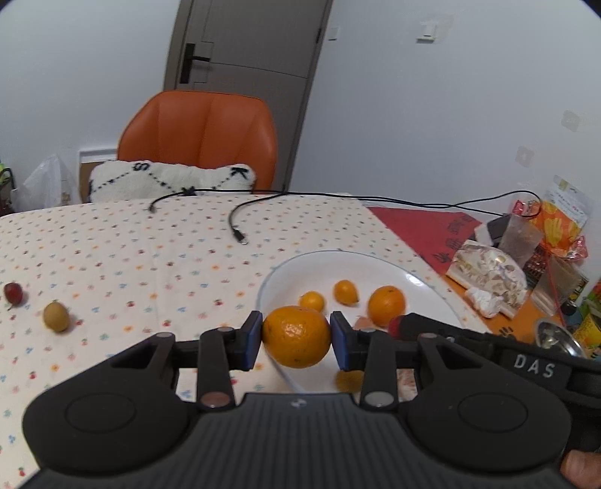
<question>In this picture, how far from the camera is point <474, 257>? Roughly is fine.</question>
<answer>approx. 36 centimetres</answer>
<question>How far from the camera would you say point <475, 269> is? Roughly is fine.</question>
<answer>approx. 36 centimetres</answer>
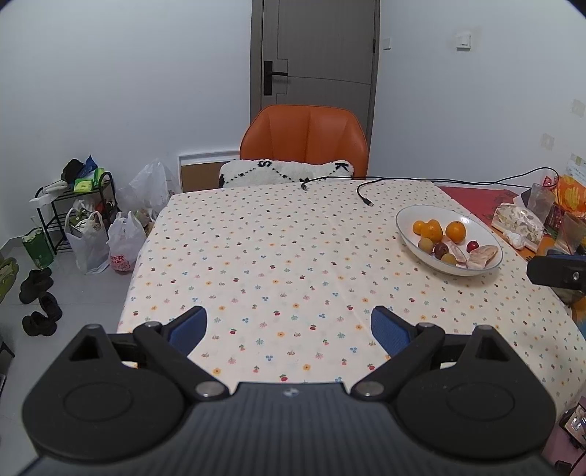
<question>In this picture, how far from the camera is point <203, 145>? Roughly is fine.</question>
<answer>approx. 164 centimetres</answer>
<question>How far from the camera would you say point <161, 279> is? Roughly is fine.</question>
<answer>approx. 35 centimetres</answer>
